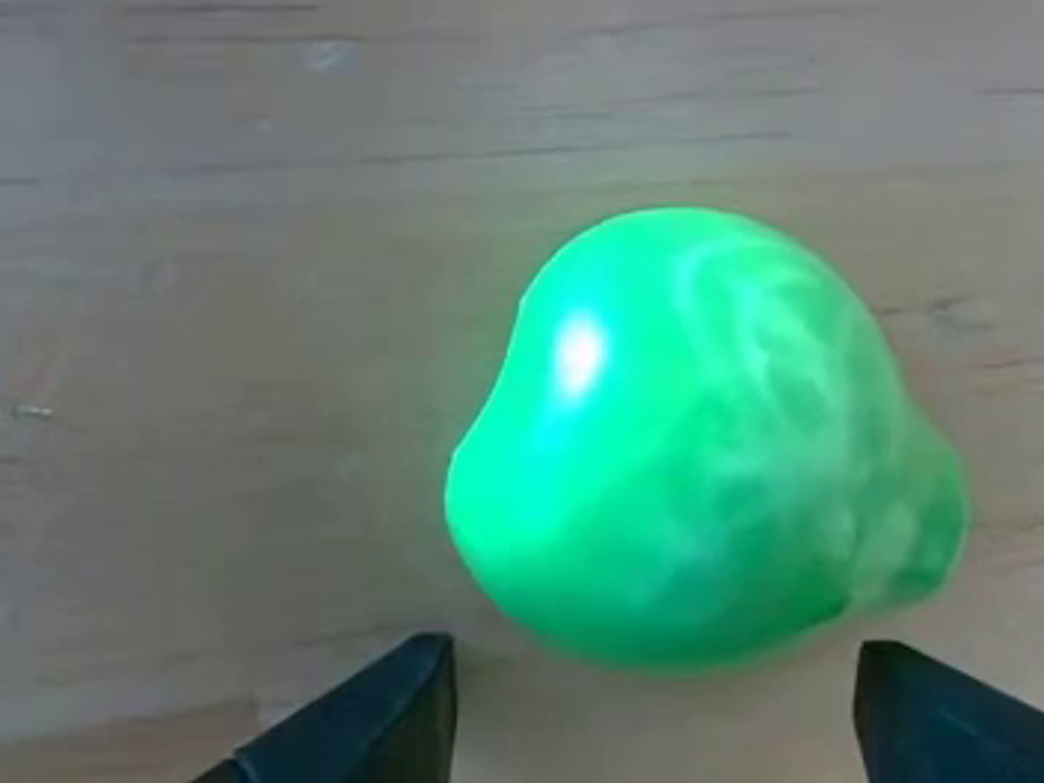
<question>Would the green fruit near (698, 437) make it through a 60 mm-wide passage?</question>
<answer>Yep</answer>
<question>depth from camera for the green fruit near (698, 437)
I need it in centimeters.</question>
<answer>That's 7.9 cm.</answer>
